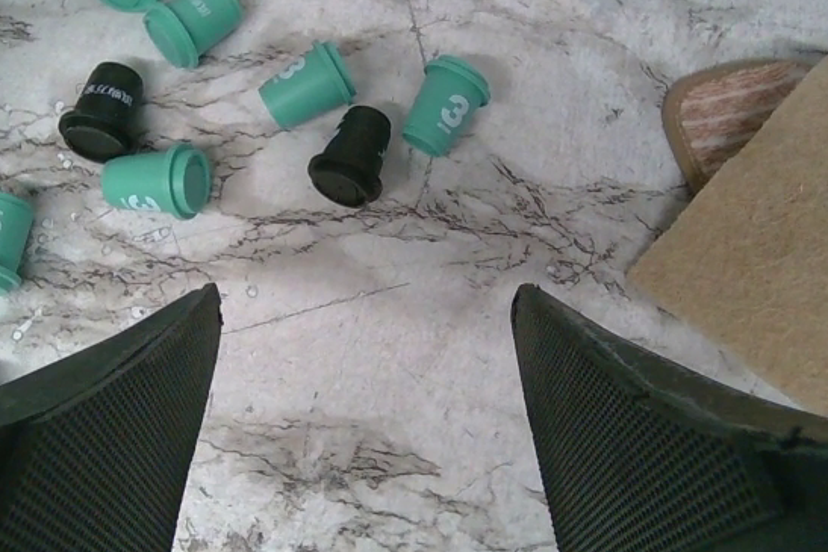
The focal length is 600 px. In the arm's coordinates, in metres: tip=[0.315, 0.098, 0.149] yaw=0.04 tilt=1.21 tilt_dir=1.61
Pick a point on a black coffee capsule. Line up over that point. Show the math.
Black coffee capsule: pixel (344, 173)
Spot straight below the gripper: (360, 366)
Error right in the picture ≈ -0.008 m
Error up in the picture ≈ 0.081 m
Picture right, in the arm's axes = (cos(yaw), sin(yaw)) = (cos(0.04), sin(0.04)) = (0.999, 0.040)
Picture up, in the arm's axes = (-sin(yaw), cos(yaw)) = (-0.040, 0.999)
Move = error right × picture right + error up × picture up = -0.008 × (0.999, 0.040) + 0.081 × (-0.040, 0.999) = (-0.011, 0.081) m
Target = tip + move = (0.315, 0.098) + (-0.011, 0.081) = (0.304, 0.179) m
Distance to move = √((-0.011)² + 0.081²) = 0.082 m
Lined up before moving (within 0.02 m)? 0.082 ≥ 0.02, so no
